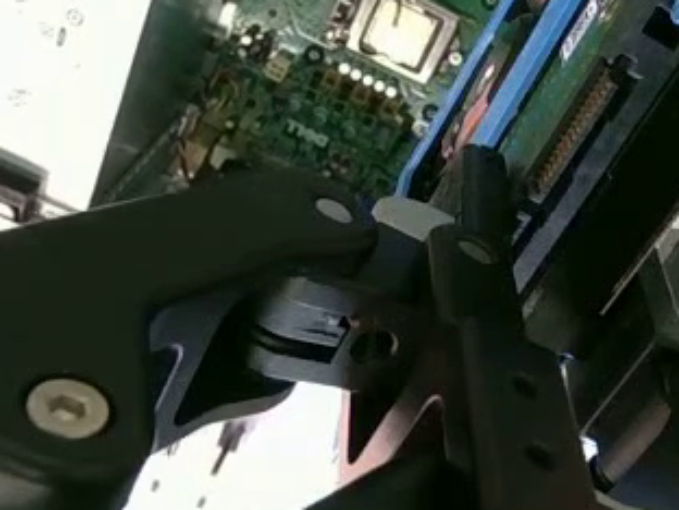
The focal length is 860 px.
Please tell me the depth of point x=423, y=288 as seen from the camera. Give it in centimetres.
11.0
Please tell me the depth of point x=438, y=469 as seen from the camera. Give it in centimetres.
8.2
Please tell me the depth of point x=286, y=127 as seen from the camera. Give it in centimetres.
53.1
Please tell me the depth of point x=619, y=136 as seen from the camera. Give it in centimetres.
12.1
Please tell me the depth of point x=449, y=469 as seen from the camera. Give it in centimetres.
8.2
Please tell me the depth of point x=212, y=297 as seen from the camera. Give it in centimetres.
9.3
